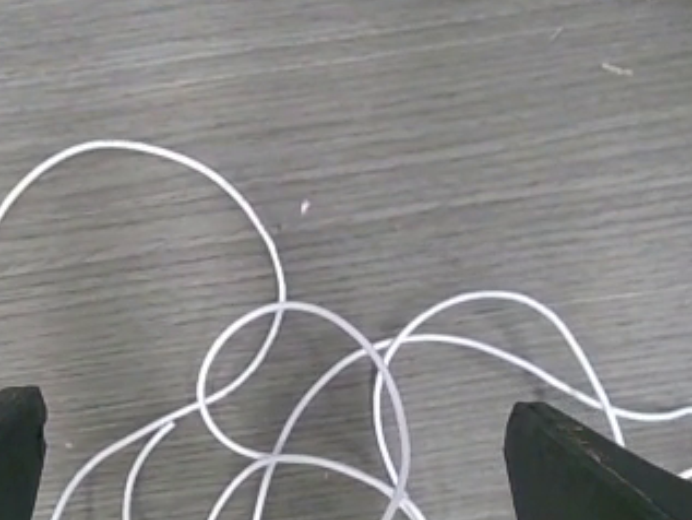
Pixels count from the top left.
Looking through the camera, pixel <498, 33> is about 9.8 inches away.
In this photo, of pixel <138, 298> and pixel <555, 470>, the one closer to the camera is pixel <555, 470>.
The camera is separated from pixel <289, 90> by 9.5 inches.
Measured in 3D, the distance from pixel <180, 169> to pixel <498, 33> is 3.8 inches.
From the lens, pixel <108, 77> is about 9.5 inches away.
